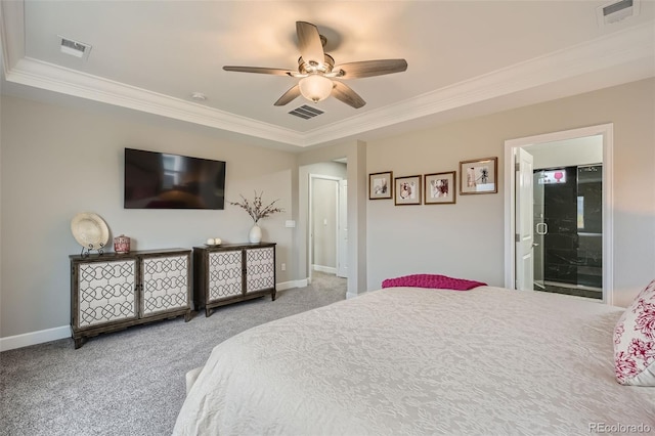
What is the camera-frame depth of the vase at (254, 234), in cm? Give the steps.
Edges: (255, 223), (255, 243)
Real span across the line of sight ≈ 30.9 cm
Span in pixels = 243 - 223 = 20 px
Focal length ≈ 300 px
Distance from the camera = focal length * real span / span in pixels = 300 * 30.9 / 20 = 463.5 cm
